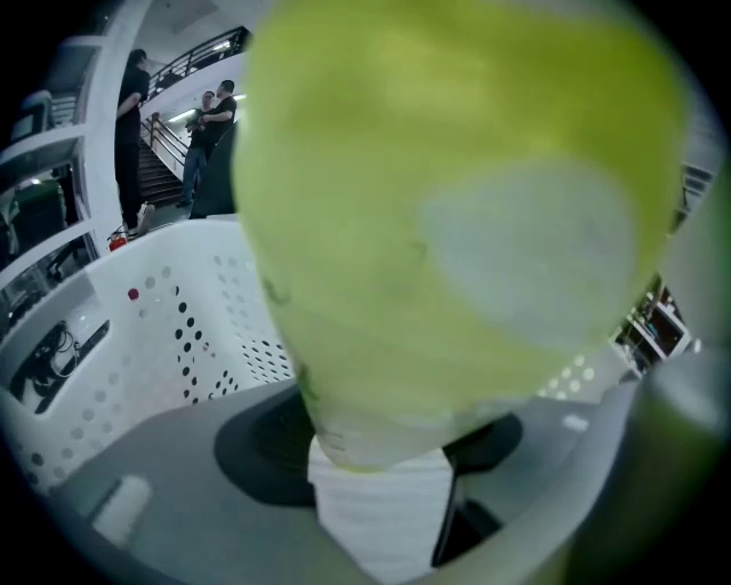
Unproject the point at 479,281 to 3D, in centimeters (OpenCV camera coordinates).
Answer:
(6.5, -0.6, 9.4)

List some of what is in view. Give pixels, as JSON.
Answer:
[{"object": "bottle", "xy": [457, 206]}, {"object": "basket wall", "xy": [171, 320]}]

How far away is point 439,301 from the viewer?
0.319 feet

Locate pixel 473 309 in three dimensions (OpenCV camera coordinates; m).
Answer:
(0.062, 0.010, 0.096)

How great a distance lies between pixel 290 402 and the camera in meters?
0.064

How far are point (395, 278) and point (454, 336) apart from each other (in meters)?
0.051

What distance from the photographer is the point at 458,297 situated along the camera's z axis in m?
0.096

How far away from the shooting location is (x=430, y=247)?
3.76 inches

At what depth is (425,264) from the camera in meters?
0.096

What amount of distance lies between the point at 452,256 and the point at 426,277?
2.0 cm

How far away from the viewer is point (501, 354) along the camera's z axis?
0.318 ft

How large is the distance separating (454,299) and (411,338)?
0.034m

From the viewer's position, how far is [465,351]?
0.321ft

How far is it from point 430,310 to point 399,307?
1.8 cm

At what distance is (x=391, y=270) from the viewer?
0.321 feet
